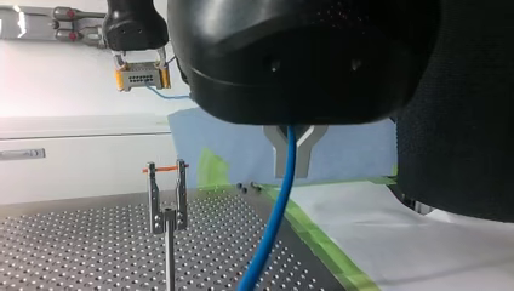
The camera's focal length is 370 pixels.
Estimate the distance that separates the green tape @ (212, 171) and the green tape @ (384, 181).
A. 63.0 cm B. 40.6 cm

B

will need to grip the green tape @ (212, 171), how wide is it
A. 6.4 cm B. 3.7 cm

A

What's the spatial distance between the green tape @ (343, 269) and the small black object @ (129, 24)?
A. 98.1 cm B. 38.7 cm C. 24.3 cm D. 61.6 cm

B

